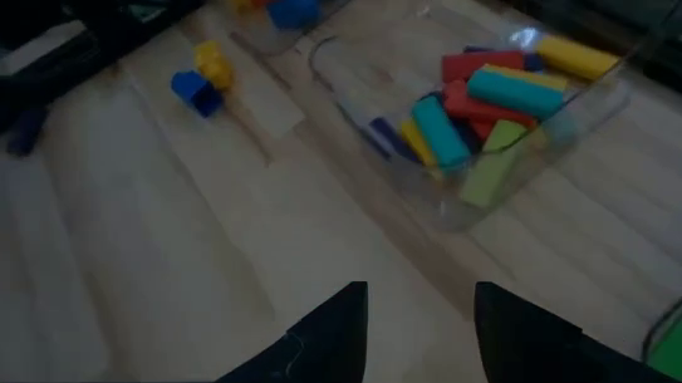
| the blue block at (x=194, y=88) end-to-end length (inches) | 2.3 |
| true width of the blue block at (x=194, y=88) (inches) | 1.4 |
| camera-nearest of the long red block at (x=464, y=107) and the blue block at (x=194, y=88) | long red block |
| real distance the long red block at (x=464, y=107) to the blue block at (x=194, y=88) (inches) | 11.8 |
